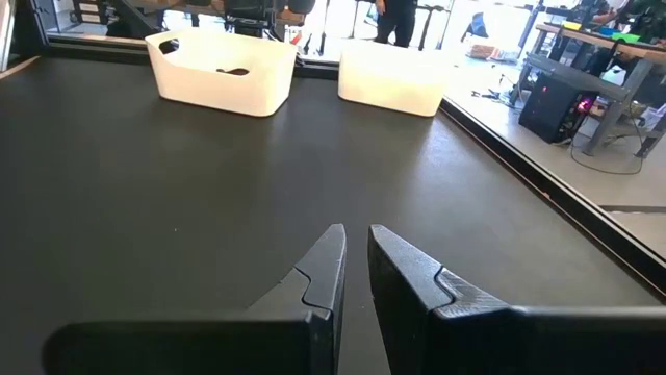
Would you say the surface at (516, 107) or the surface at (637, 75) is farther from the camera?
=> surface at (516, 107)
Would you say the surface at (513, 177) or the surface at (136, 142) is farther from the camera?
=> surface at (513, 177)
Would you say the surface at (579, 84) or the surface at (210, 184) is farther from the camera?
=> surface at (579, 84)
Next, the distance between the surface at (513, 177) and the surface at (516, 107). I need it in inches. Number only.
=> 140.2
